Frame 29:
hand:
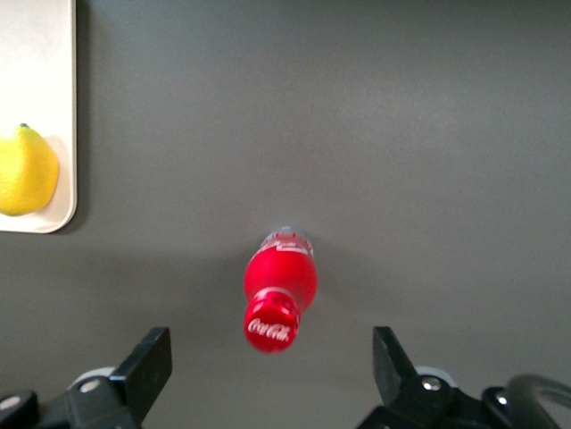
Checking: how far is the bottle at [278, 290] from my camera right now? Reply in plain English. Maybe 19.1 centimetres.
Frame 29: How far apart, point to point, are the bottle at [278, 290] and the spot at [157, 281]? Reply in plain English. My estimate is 20.0 centimetres.
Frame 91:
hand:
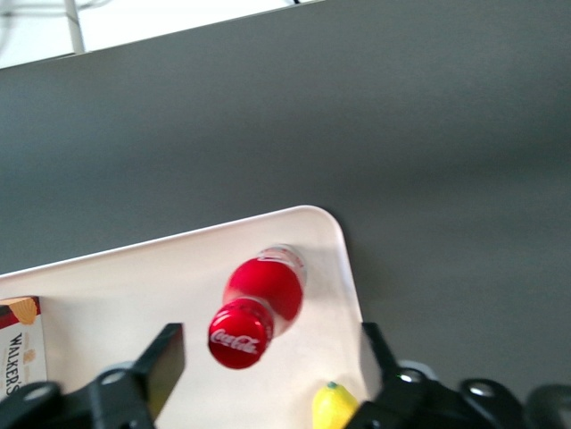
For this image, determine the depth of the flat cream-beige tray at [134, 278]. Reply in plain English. Roughly 33.4 centimetres from the viewpoint.
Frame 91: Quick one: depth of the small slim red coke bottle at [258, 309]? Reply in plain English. Approximately 15.7 centimetres.
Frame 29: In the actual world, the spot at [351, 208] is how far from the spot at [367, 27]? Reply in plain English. ~17.1 centimetres
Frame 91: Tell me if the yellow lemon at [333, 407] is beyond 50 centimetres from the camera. no
